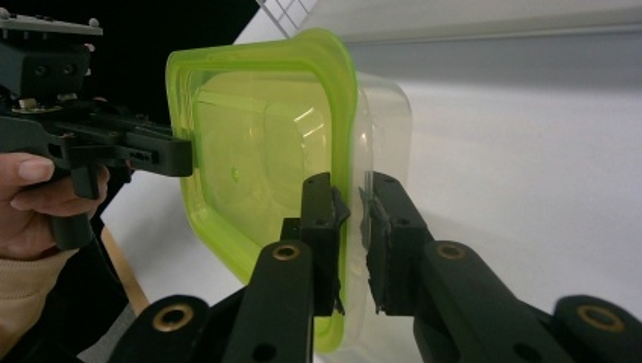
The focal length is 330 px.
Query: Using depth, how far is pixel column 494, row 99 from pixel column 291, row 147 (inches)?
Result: 5.0 in
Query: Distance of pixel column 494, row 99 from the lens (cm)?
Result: 19.7 cm
